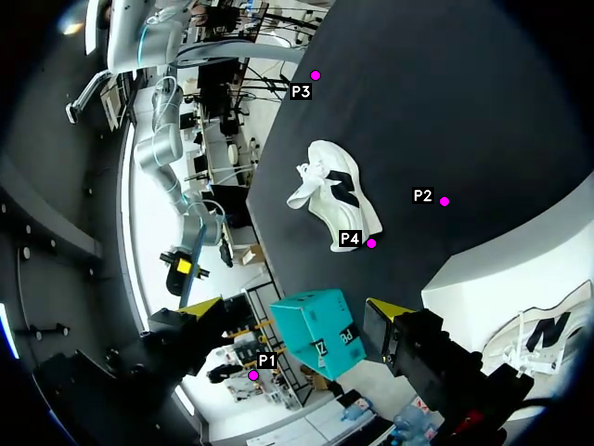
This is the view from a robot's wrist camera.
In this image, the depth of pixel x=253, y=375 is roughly 104.4 in.
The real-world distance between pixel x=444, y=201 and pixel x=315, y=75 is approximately 18.8 in.
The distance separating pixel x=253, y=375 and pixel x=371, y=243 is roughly 136.1 in.
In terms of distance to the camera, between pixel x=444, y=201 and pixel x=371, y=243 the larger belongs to pixel x=371, y=243.
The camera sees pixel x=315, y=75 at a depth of 17.3 in.
